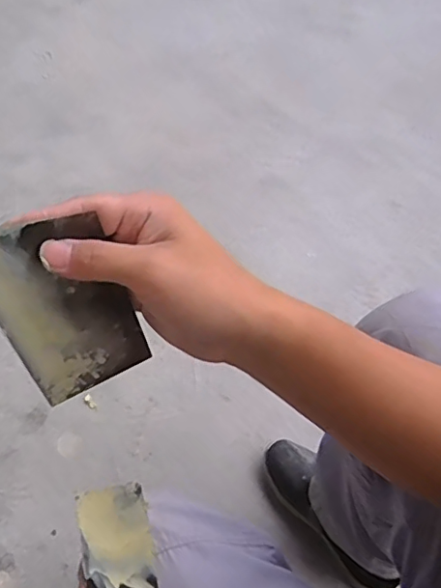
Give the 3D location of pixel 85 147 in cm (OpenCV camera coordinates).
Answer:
(-28.1, -29.7, 115.5)

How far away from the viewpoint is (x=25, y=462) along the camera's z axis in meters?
0.80

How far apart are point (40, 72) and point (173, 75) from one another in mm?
300

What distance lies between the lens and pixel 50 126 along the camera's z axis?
1159 mm

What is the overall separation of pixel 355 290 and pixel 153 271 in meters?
0.84

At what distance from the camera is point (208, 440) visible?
2.853 feet

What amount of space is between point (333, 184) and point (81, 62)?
625 millimetres

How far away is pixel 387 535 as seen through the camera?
637mm

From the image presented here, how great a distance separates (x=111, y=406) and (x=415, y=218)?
74.7 centimetres

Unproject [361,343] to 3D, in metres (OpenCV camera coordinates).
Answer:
(0.083, 0.031, 0.329)

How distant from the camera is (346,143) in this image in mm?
1273

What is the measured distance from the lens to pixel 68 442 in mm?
830

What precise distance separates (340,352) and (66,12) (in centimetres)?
130.6

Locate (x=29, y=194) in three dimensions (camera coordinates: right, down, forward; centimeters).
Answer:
(-37.6, -19.1, 108.2)

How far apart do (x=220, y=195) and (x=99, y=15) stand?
0.57 meters

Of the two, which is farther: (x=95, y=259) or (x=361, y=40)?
(x=361, y=40)

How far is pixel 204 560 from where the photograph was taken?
0.52m

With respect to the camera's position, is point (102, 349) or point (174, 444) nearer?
point (102, 349)

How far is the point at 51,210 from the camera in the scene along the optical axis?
0.945ft

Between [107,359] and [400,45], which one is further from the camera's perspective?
[400,45]

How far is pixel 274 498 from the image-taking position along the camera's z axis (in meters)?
0.82

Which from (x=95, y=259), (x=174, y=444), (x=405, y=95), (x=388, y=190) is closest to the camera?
(x=95, y=259)

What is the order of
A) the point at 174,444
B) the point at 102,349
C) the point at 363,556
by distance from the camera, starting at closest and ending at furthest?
the point at 102,349
the point at 363,556
the point at 174,444
